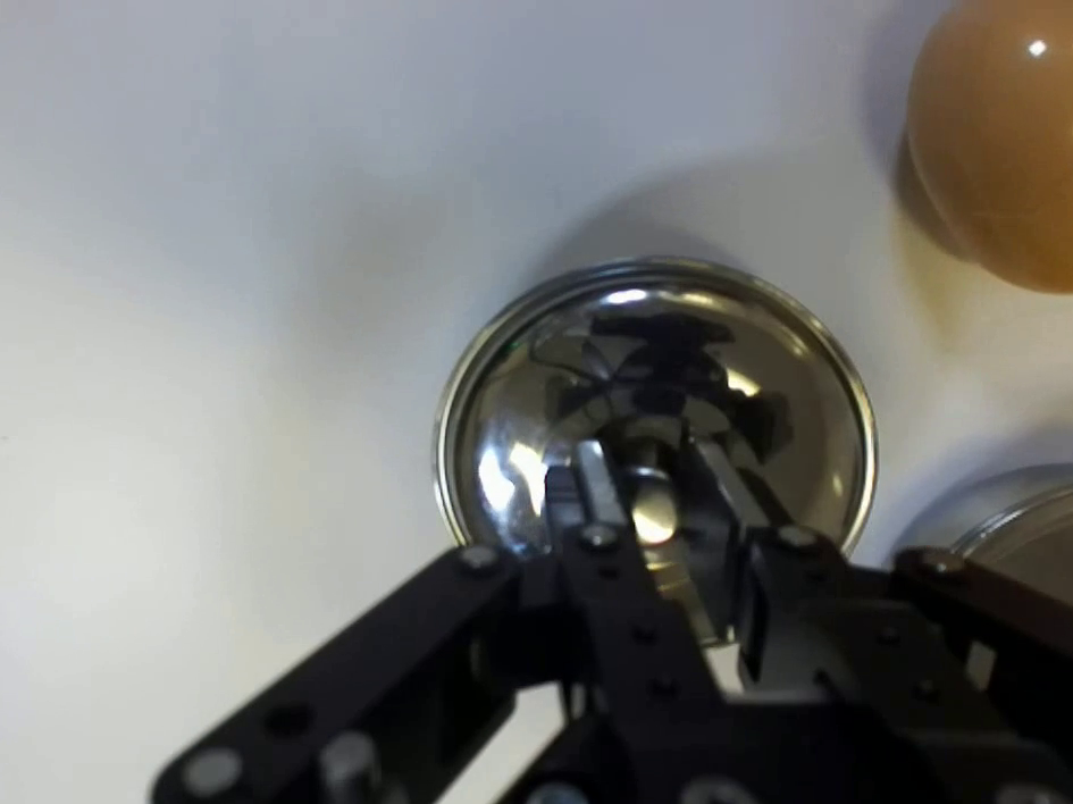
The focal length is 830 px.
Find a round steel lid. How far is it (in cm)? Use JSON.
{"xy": [650, 342], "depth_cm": 18.2}
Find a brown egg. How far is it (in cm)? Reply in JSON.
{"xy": [1063, 151], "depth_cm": 14.3}
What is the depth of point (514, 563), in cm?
12.2
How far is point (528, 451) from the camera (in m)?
0.19
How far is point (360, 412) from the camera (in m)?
0.20
